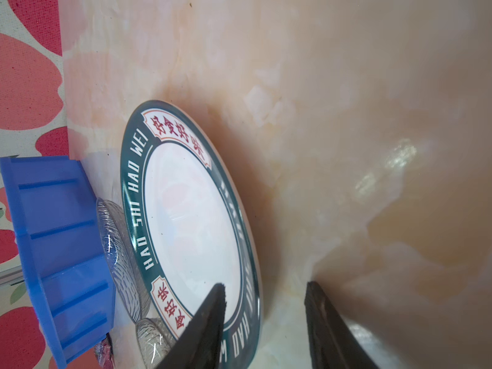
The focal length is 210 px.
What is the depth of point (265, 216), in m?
0.108
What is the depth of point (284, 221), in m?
0.100
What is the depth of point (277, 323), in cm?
11.6
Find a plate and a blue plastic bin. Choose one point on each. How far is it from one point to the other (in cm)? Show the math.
Plate: at (184, 213), depth: about 15.7 cm
Blue plastic bin: at (51, 197), depth: about 32.7 cm
Gap across the image: about 27.9 cm
Depth gap = 32.7 - 15.7 = 17.0 cm
Total distance = sqrt(gap across the image^2 + depth gap^2) = sqrt(27.9^2 + 17.0^2) = 32.7 cm
